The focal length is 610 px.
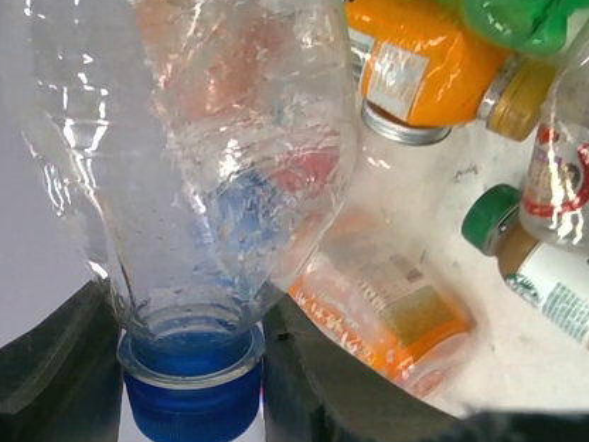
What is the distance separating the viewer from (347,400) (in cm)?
8.0

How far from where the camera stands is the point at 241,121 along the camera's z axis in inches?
3.36

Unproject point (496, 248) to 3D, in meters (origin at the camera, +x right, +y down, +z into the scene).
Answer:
(0.110, 0.015, 0.356)

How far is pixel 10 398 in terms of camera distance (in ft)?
0.241

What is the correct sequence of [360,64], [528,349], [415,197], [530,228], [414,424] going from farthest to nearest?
[415,197], [528,349], [360,64], [530,228], [414,424]

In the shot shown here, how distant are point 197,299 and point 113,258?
15 millimetres

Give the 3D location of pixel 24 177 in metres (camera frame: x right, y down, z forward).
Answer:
(-0.309, -0.050, 0.669)

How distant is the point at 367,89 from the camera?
0.352m

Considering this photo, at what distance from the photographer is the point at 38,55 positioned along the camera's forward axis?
0.082 m

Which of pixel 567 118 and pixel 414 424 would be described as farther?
pixel 567 118

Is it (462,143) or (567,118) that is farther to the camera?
(462,143)

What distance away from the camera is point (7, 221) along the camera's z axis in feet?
2.165

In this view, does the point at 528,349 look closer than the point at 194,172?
No

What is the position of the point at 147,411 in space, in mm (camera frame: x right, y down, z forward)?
(-25, 33, 103)

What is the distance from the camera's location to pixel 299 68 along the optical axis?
88mm

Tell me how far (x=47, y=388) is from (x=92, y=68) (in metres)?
0.044

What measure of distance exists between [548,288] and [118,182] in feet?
0.945

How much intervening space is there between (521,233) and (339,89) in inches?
10.69

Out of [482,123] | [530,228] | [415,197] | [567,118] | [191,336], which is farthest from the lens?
[415,197]

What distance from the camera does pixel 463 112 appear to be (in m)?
0.336

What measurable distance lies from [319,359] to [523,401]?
39.8cm

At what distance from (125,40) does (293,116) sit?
0.026 metres

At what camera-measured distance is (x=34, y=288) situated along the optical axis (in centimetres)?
67.8
